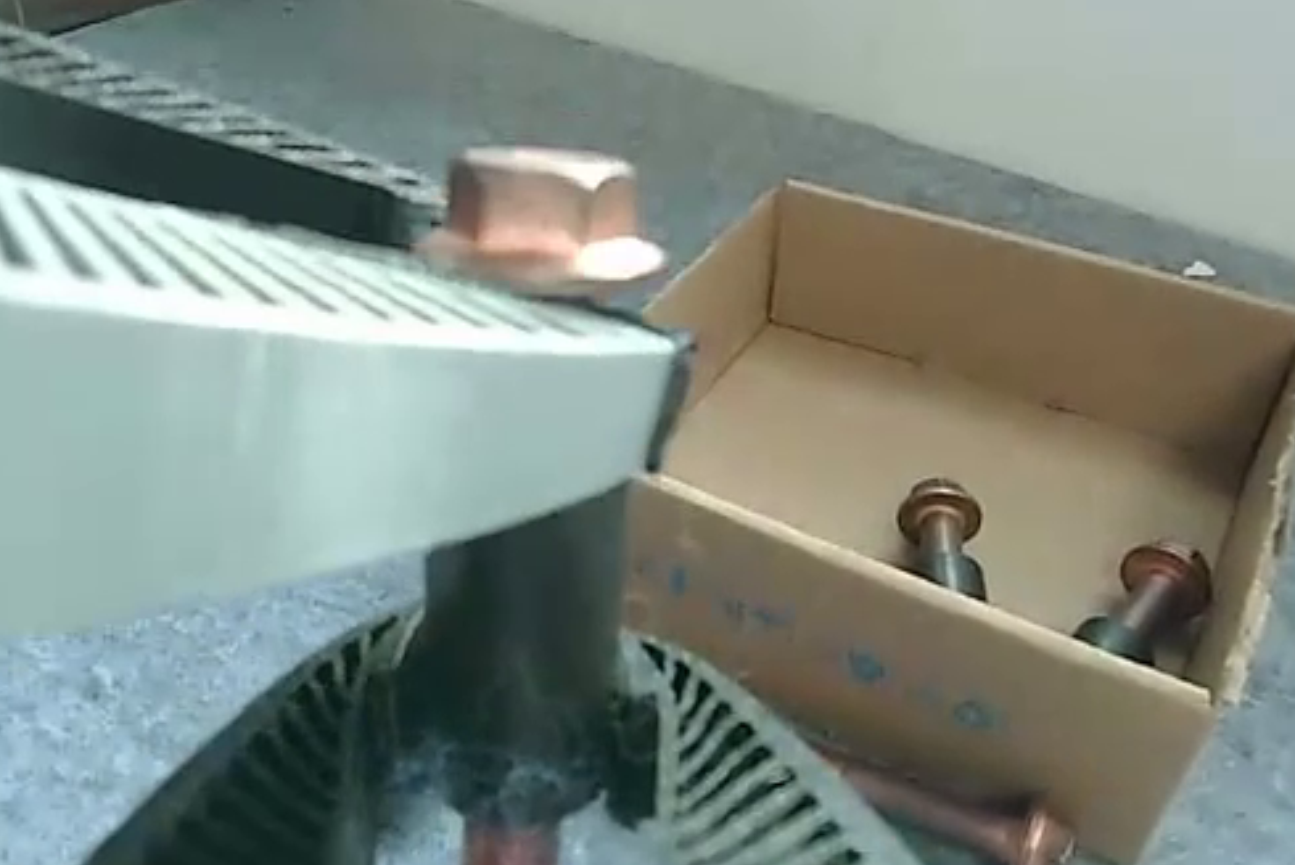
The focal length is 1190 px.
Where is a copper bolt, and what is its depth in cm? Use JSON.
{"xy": [537, 220], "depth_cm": 9.6}
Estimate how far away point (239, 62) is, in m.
0.628
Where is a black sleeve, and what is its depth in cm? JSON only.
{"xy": [506, 628], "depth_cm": 10.3}
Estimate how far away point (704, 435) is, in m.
0.353
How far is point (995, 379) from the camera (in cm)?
36.1
